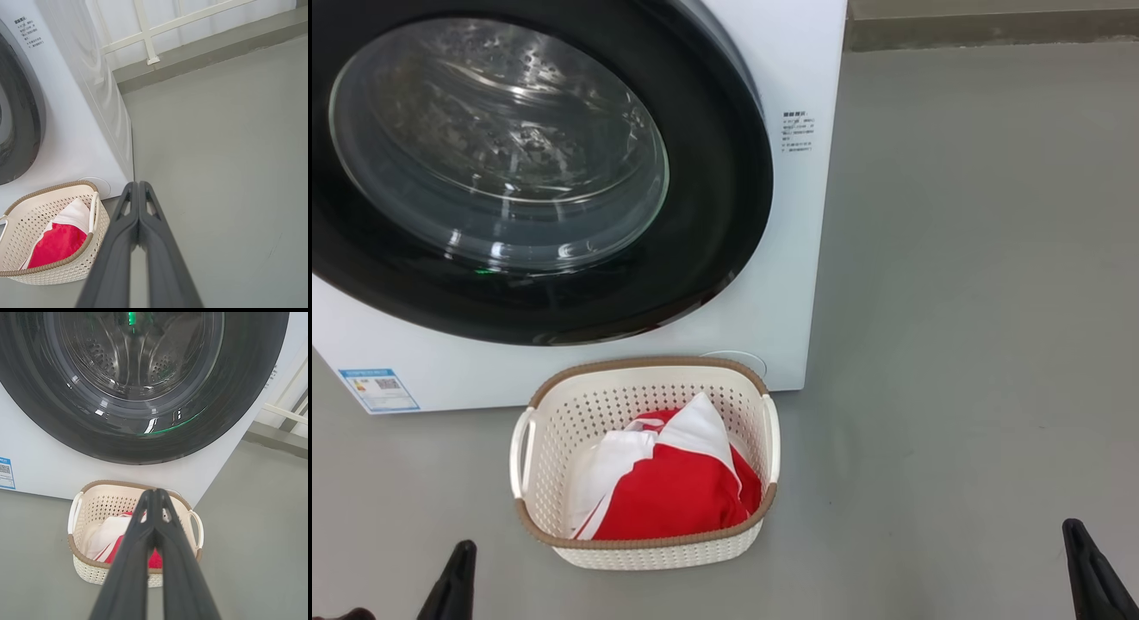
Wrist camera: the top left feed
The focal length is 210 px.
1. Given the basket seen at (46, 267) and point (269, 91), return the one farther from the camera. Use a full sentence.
Of the basket seen at (46, 267) and point (269, 91), the one farther from the camera is point (269, 91).
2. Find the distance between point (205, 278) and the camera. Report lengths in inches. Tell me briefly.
Point (205, 278) is at a depth of 17.3 inches.
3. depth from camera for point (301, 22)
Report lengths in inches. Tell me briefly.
Point (301, 22) is at a depth of 46.2 inches.
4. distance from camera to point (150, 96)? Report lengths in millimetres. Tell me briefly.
In camera coordinates, point (150, 96) has a depth of 1166 millimetres.
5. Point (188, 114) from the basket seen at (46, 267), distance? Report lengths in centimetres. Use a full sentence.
The estimated distance from the basket seen at (46, 267) to point (188, 114) is 77.3 centimetres.
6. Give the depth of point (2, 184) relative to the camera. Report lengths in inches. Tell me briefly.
The distance from the camera to point (2, 184) is 20.0 inches.
